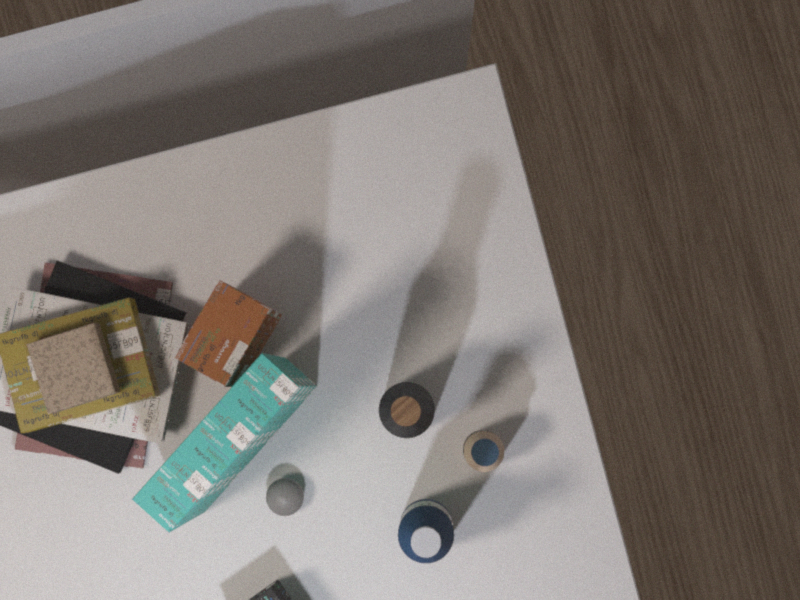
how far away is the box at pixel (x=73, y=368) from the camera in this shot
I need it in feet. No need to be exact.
7 feet
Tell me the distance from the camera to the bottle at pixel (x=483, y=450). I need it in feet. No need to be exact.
7 feet
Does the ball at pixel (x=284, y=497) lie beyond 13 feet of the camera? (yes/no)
no
